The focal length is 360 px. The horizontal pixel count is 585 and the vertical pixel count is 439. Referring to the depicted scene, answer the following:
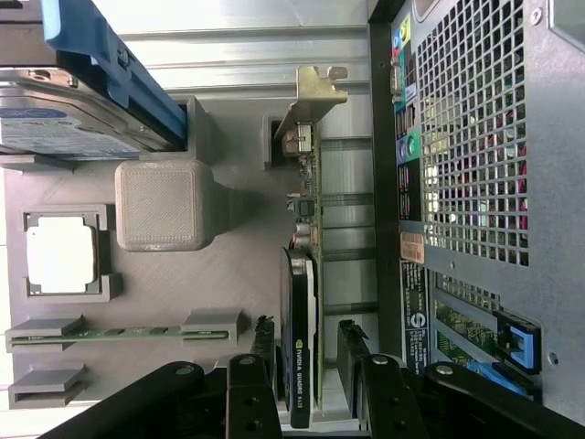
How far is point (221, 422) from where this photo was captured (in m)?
0.10

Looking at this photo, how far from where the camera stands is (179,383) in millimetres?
91

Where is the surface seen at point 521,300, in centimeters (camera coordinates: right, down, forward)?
(7.9, 2.7, 12.3)

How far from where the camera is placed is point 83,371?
0.25m

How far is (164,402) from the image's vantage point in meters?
0.09

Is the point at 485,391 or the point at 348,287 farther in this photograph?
the point at 348,287

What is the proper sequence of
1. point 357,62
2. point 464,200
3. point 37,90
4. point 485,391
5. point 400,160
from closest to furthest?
point 485,391, point 37,90, point 464,200, point 400,160, point 357,62

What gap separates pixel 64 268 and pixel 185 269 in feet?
0.25

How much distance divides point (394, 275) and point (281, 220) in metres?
0.09

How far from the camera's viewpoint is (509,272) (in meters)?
0.13

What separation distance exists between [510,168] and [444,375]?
0.08 metres

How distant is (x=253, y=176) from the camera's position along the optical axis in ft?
0.83

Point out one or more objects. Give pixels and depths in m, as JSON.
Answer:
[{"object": "graphics card", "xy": [301, 310], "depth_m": 0.179}, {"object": "grey holder", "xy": [228, 273], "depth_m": 0.255}, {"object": "computer case", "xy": [475, 137], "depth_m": 0.148}]

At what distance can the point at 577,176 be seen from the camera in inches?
3.86

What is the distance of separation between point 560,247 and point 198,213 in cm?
10.9

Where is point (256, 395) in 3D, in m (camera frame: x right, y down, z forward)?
(-0.008, 0.041, 0.085)

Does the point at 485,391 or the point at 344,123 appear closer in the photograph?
the point at 485,391

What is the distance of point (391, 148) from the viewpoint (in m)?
0.24
